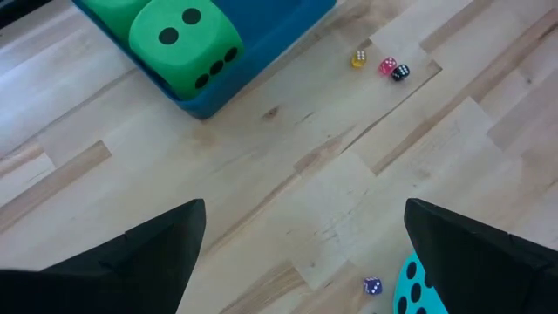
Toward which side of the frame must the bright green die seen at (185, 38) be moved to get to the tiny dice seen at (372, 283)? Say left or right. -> right
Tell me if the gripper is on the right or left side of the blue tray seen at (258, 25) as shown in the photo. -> right
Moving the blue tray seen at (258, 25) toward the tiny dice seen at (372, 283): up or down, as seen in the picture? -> down
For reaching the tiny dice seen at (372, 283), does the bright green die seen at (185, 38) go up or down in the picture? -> down
